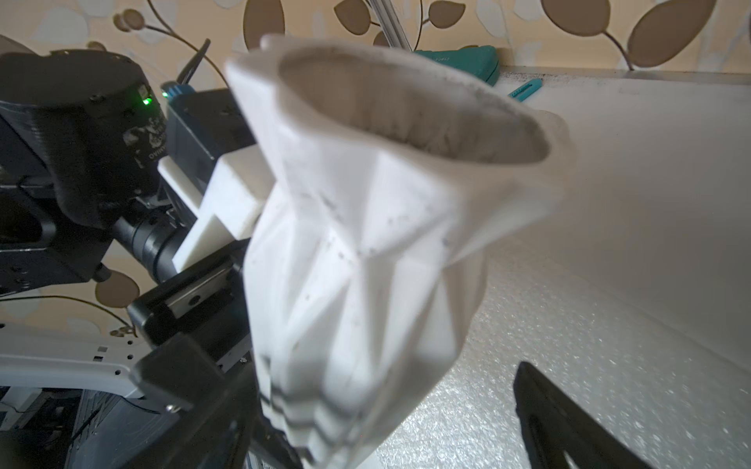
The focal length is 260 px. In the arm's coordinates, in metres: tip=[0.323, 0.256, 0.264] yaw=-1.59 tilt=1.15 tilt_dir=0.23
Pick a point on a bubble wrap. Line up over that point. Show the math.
Bubble wrap: pixel (661, 391)
Going straight down, the gripper lands at: (499, 415)
Error right in the image ~ 0.135 m
Error up in the image ~ 0.014 m
Image right, in the arm's axes = (cos(yaw), sin(yaw)) = (cos(-1.59), sin(-1.59)) = (-0.019, -1.000)
Image up, in the arm's axes = (-sin(yaw), cos(yaw)) = (1.000, -0.019)
Move = error right * image right + error up * image up = 0.135 * (-0.019, -1.000) + 0.014 * (1.000, -0.019) = (0.011, -0.135) m
New position = tip + move = (0.323, 0.256) + (0.011, -0.135) = (0.334, 0.121) m
Distance to move = sqrt(0.011**2 + (-0.135)**2) = 0.135 m
Lined up before the move (within 0.02 m)? 0.135 >= 0.02, so no
